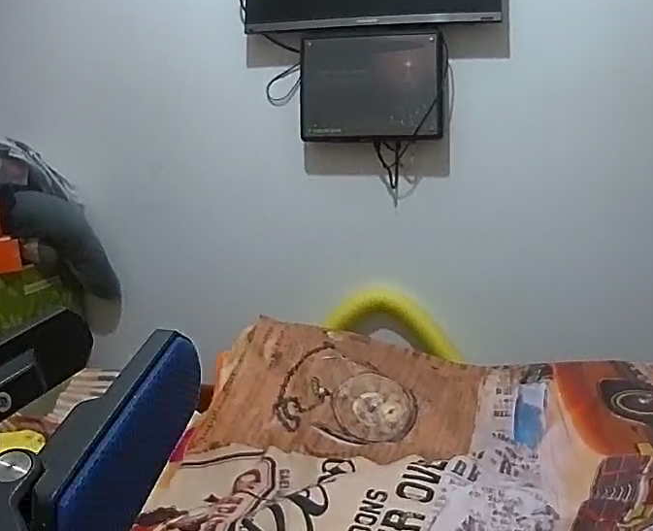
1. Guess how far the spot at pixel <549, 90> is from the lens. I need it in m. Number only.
1.49
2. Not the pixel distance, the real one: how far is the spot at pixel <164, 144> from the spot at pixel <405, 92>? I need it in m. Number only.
0.79
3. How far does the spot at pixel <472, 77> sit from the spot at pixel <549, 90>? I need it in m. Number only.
0.22
